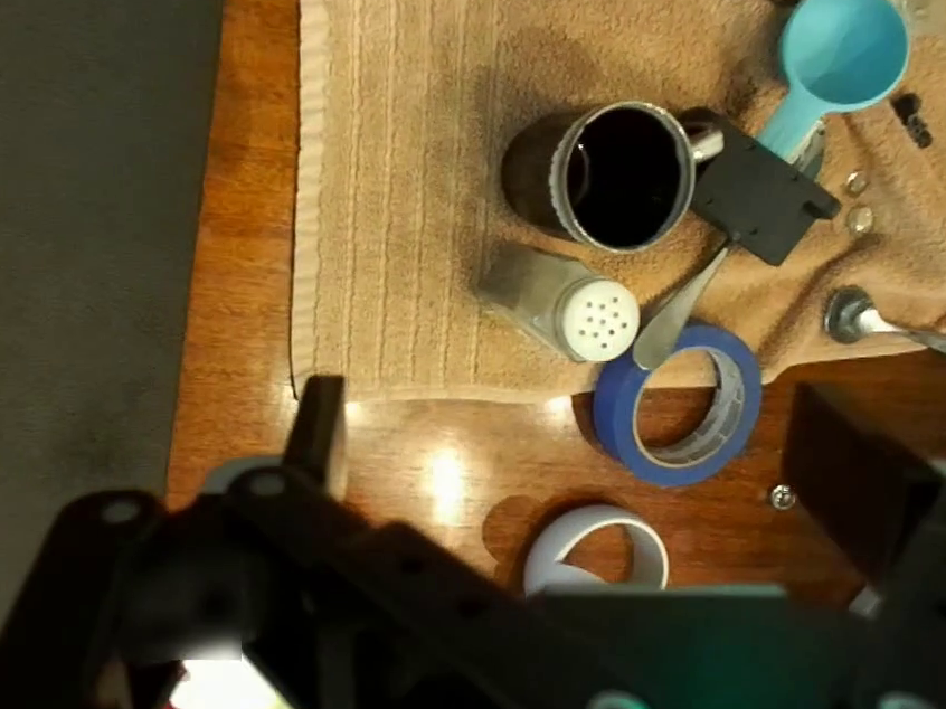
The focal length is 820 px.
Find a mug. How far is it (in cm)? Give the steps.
Pixel: (597, 164)
Endpoints: (514, 138), (689, 201)
Apparent size = sqrt((689 - 514)^2 + (201 - 138)^2) = 186 px
True size ≈ 9.8 cm
Depth = focal length * true size / apparent size = 820 * 9.8 / 186 = 43.2 cm
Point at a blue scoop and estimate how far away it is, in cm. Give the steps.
Pixel: (845, 32)
Endpoints: (790, 19), (850, 111)
Apparent size = sqrt((850 - 790)^2 + (111 - 19)^2) = 110 px
True size ≈ 6.2 cm
Depth = focal length * true size / apparent size = 820 * 6.2 / 110 = 46.2 cm
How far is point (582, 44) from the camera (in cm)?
46.6
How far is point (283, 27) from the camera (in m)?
0.42
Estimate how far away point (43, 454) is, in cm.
117.3
